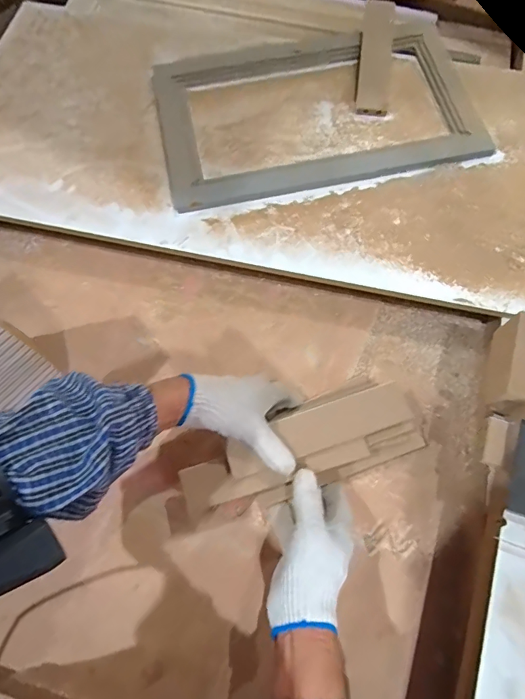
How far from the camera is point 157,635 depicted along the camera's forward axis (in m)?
0.462

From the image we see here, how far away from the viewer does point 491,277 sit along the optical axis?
1.735 feet

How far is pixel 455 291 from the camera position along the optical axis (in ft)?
1.733

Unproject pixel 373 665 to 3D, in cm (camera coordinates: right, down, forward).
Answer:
(11.4, 32.3, 45.1)

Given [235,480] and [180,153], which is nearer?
[235,480]

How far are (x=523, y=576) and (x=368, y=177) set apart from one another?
1.583 feet

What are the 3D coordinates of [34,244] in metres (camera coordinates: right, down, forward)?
(-0.330, -0.152, 0.639)

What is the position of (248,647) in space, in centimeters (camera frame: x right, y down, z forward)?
(-1.4, 30.5, 45.2)

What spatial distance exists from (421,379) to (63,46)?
76.0 cm

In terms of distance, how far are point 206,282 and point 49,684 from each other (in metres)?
0.481

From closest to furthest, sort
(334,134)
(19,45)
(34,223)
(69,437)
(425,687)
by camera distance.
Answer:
(69,437) < (425,687) < (34,223) < (334,134) < (19,45)

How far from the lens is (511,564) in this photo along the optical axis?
1.251 ft

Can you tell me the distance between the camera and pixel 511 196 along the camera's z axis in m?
0.571

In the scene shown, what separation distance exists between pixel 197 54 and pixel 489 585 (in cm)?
78.8

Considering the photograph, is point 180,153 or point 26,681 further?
point 180,153

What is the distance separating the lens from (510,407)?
0.424 m

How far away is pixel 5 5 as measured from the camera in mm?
879

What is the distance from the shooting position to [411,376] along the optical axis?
553mm

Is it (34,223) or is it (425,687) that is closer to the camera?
(425,687)

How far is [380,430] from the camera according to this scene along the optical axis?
46.7 cm

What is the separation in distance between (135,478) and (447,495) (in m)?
0.360

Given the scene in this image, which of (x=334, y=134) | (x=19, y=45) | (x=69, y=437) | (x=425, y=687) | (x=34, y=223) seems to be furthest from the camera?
(x=19, y=45)

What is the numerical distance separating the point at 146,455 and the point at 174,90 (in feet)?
1.712
